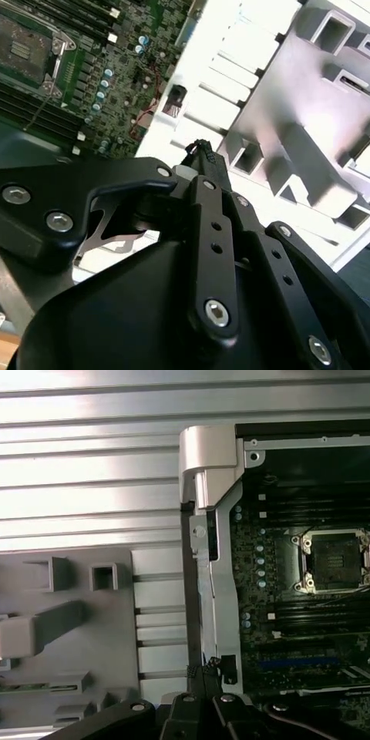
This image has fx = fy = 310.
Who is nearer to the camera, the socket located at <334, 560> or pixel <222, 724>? Measured from the camera, the closer of the socket located at <334, 560> and pixel <222, 724> is pixel <222, 724>.
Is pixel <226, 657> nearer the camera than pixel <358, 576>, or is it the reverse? Between pixel <226, 657> and pixel <358, 576>, the one closer to the camera is pixel <226, 657>.
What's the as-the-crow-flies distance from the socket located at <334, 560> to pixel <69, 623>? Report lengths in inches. The real-world distance between the socket located at <334, 560> and pixel <69, 623> is approximately 12.3 inches.
